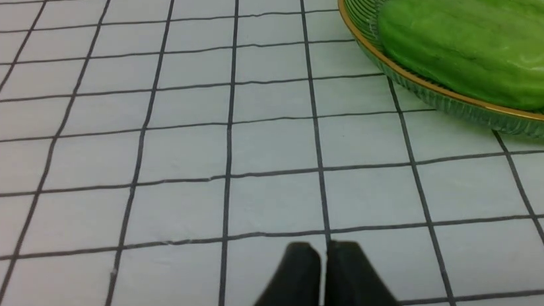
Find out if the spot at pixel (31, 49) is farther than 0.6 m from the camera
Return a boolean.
False
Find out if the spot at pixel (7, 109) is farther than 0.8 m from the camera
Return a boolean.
False
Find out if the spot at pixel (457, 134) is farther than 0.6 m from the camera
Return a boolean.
False
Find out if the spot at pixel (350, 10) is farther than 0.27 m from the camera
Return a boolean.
True
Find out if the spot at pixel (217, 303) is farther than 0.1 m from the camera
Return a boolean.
True
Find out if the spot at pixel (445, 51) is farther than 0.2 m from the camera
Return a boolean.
True
